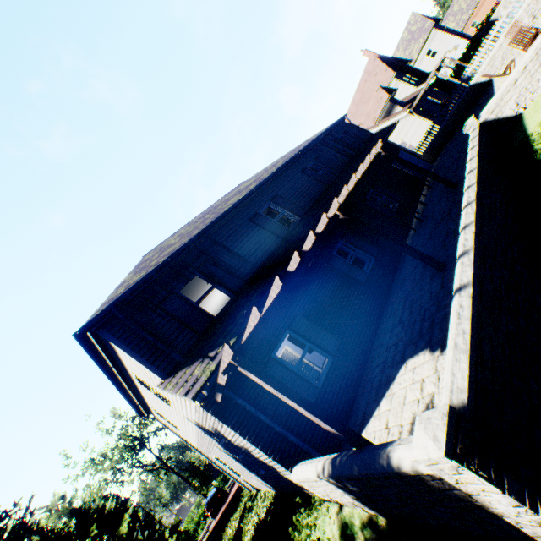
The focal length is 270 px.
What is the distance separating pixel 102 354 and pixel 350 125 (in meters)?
20.3

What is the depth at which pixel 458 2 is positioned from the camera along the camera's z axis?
51.9 metres

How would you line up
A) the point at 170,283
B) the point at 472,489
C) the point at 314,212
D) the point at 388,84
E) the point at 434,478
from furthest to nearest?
the point at 388,84 > the point at 314,212 > the point at 170,283 > the point at 434,478 > the point at 472,489

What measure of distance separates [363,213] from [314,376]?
28.5ft

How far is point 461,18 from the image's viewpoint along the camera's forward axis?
51250 millimetres

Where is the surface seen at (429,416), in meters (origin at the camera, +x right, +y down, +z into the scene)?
(1.45, 1.33, 2.46)

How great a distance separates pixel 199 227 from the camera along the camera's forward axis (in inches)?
426

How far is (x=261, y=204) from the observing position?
11766mm

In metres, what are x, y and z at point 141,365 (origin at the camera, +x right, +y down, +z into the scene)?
(-3.29, 2.43, 6.91)

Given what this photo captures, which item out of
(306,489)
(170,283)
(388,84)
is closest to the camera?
(306,489)

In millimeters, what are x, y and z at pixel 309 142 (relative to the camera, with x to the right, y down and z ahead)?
(2332, -7597, 16047)

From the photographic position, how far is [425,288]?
7.11 m

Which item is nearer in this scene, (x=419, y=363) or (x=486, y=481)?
(x=486, y=481)

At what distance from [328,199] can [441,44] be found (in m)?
47.3

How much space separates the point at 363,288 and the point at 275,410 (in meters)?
5.42

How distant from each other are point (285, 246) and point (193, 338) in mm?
4523

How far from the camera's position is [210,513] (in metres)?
22.2

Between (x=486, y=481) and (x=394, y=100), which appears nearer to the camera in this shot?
(x=486, y=481)

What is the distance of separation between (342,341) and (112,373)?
24.9ft

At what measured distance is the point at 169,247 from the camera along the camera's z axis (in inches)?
442

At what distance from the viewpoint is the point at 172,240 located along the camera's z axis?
42.8ft

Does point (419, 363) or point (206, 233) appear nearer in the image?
point (419, 363)

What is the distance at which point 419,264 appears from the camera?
28.5 ft
